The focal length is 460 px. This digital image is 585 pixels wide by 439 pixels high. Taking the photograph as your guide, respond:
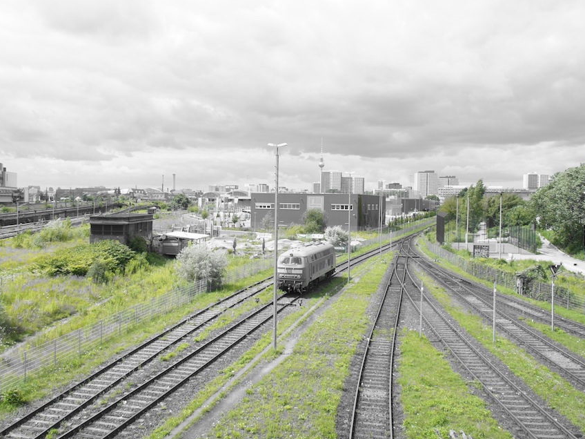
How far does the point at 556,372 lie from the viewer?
63.6ft

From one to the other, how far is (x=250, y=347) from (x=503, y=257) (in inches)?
1973

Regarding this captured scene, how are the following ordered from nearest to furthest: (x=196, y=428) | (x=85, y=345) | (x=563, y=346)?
(x=196, y=428) → (x=85, y=345) → (x=563, y=346)

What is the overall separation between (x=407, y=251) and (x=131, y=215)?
140 ft

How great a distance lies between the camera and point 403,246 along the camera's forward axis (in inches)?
3152

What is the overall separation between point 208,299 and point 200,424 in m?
17.4

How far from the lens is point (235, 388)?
15886 millimetres

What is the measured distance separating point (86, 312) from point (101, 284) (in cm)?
773

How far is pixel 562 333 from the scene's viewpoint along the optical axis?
25816 millimetres

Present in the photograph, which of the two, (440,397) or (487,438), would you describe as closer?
(487,438)

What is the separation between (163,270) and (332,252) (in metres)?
15.0

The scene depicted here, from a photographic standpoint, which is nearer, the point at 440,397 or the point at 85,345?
the point at 440,397

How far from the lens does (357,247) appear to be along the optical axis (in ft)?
231

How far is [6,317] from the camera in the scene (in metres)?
23.3

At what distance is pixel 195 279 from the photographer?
3238 cm

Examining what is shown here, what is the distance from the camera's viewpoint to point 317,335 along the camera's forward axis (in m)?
22.7

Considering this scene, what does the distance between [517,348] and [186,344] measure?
50.9ft

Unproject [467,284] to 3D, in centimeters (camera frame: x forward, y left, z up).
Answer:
(4251, -1559, -580)

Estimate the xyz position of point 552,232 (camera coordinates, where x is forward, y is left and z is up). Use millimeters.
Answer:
(79702, -42876, -2116)

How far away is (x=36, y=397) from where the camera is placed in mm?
14420

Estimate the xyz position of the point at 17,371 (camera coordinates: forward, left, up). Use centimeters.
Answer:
(1574, 993, -550)

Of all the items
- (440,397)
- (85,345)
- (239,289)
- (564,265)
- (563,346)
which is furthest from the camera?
(564,265)

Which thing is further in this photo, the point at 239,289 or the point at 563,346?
the point at 239,289
